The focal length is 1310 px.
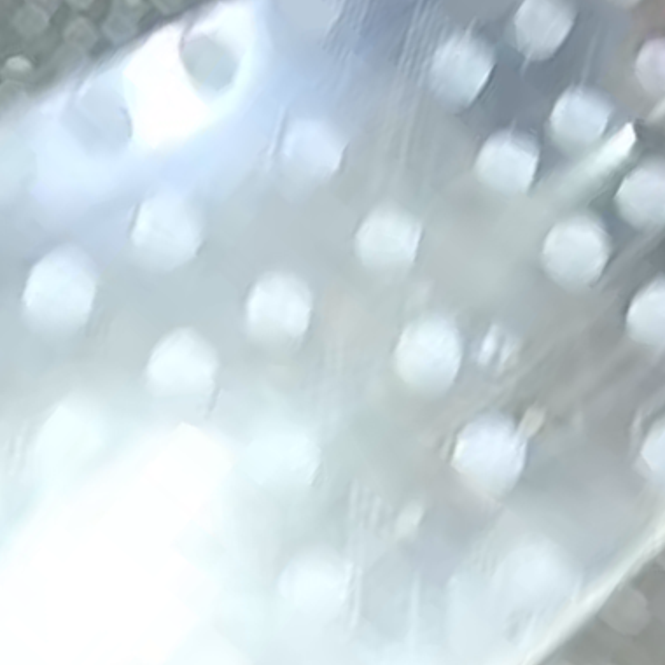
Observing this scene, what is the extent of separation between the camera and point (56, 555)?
0.180 metres

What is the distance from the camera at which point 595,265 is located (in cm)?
22.3

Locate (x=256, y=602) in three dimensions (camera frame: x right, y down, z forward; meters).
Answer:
(-0.011, 0.038, 0.182)

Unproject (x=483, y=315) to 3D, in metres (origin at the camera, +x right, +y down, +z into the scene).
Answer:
(0.024, -0.003, 0.213)

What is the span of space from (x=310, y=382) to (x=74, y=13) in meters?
0.246

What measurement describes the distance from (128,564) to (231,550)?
0.015m

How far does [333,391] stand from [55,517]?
0.151ft

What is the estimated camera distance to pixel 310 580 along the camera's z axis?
18.5 cm

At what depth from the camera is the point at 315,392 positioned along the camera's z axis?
0.199 meters

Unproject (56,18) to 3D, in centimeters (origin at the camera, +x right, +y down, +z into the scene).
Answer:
(-8.5, -9.7, 40.6)

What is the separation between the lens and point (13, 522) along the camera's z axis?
18.0 cm

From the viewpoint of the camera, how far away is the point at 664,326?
0.218 metres

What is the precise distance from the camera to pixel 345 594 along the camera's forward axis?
185mm

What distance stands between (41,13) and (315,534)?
0.267 m

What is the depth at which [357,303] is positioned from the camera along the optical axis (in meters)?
0.205

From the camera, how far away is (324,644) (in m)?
0.181
